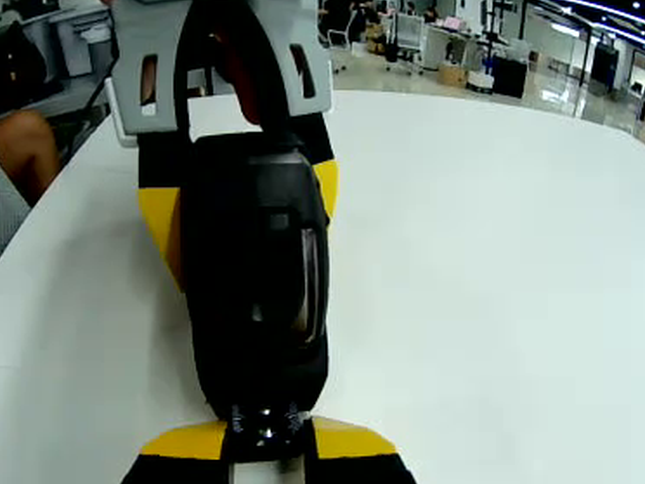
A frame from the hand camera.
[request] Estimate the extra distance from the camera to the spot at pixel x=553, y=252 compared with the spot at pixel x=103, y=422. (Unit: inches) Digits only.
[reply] 4.7
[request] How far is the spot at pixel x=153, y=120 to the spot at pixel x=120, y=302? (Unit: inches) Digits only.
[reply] 3.7
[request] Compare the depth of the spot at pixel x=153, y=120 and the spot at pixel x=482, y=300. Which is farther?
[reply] spot at pixel x=482, y=300
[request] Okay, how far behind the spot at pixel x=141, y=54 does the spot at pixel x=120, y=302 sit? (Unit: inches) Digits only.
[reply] 1.6
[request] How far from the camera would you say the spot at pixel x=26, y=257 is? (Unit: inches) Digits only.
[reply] 7.1
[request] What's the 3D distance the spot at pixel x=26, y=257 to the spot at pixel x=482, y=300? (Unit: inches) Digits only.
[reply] 10.9
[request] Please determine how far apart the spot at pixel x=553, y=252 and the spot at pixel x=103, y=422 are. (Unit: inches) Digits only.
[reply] 11.2
